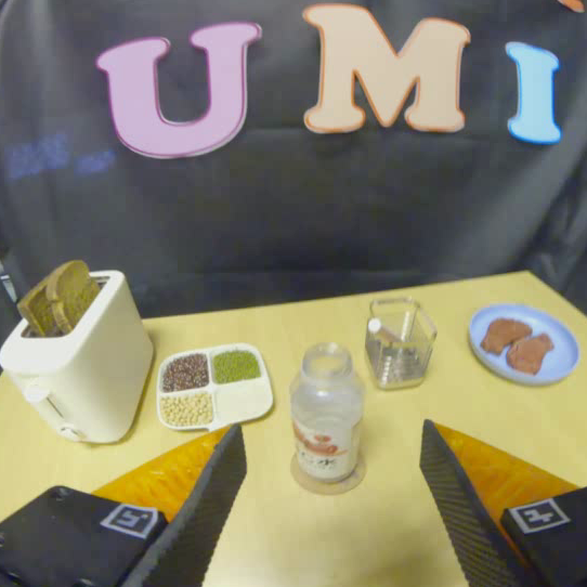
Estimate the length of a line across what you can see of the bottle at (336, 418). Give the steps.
Physical size ≈ 5.6 cm
Endpoints: (291, 418), (362, 418)
Size in the image = 362 - 291 = 71 px
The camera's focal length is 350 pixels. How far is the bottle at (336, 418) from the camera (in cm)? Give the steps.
Depth = focal length · physical size / size in the image = 350 · 5.6 / 71 = 27.6 cm
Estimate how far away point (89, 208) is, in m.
0.548
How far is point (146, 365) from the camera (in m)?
0.456
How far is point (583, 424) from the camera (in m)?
0.387
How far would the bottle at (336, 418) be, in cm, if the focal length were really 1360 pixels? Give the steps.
Depth = focal length · physical size / size in the image = 1360 · 5.6 / 71 = 107.3 cm
